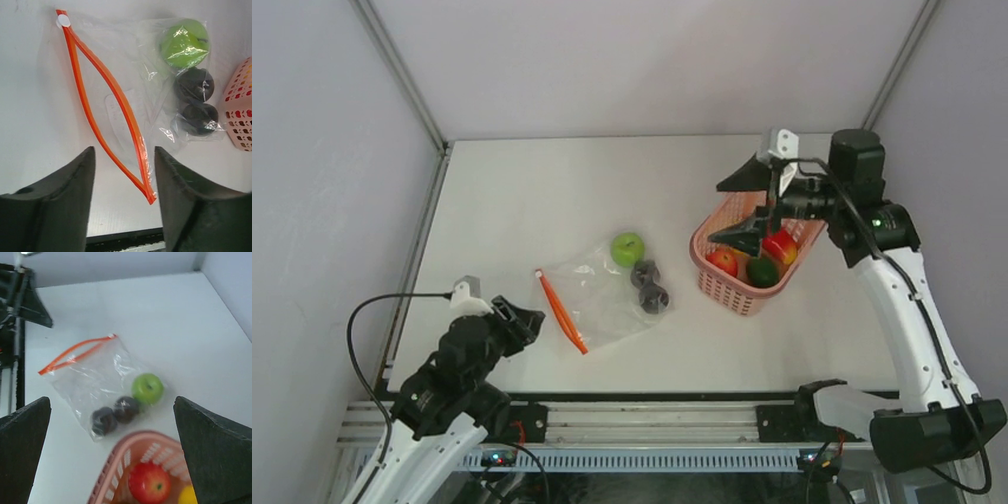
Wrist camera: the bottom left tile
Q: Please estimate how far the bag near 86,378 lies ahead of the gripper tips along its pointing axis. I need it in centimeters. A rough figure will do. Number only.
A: 28
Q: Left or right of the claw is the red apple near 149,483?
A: right
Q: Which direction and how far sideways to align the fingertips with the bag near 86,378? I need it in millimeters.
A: 73 to the left
